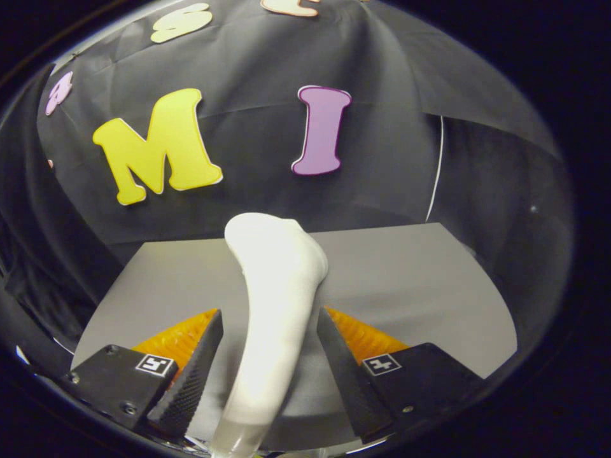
(1) I'd like the distance from the camera to the surface at (317,230). I need it in cm. Roughly is fine. Use a full sentence.
Solution: The surface at (317,230) appears at a camera distance of 67 cm.
(2) Given the surface at (264,151) and the surface at (228,318), return the one farther from the camera. Use a full sentence.
Solution: From the camera's viewpoint, the farther of the surface at (264,151) and the surface at (228,318) is the surface at (264,151).
(3) Which sits further from the lens, the surface at (391,252) or the surface at (394,355)? Use a full sentence.
Solution: Of the pair the surface at (394,355) and the surface at (391,252), the one farther out is the surface at (391,252).
